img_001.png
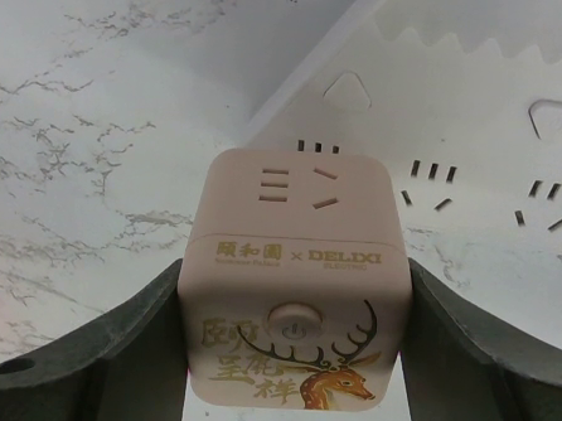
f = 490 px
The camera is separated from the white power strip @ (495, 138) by 160 mm.
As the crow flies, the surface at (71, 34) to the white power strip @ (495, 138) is 179 mm.
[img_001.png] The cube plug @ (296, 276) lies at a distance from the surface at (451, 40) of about 86 mm.
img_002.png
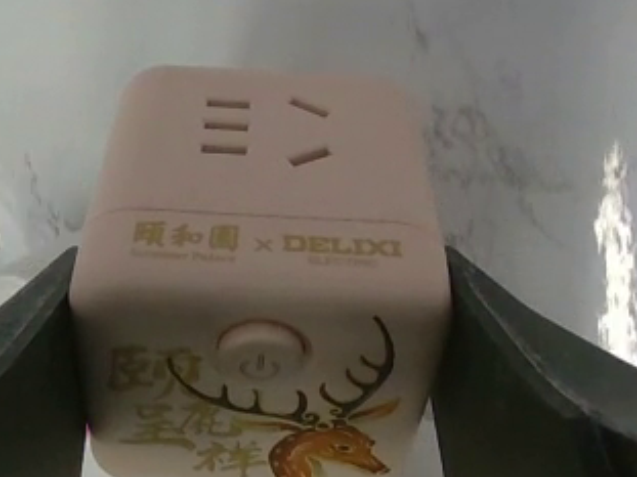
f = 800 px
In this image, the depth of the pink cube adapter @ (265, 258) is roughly 115 mm.
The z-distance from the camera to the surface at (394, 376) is 122 mm.
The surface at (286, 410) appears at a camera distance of 126 mm.
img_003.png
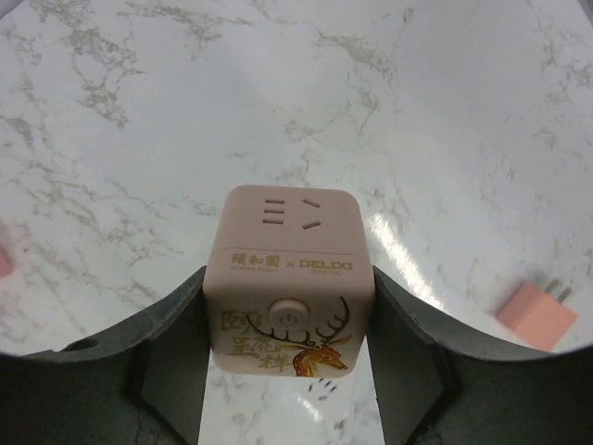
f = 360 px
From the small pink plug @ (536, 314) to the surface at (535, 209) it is 87 mm.
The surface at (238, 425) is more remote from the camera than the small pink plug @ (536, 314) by 59 mm.
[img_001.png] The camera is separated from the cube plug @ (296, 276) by 113 mm.
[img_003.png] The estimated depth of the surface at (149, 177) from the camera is 323 mm.
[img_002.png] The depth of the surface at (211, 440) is 131 mm.
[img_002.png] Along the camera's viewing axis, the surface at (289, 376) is 121 mm out.
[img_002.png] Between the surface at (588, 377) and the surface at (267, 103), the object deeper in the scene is the surface at (267, 103).
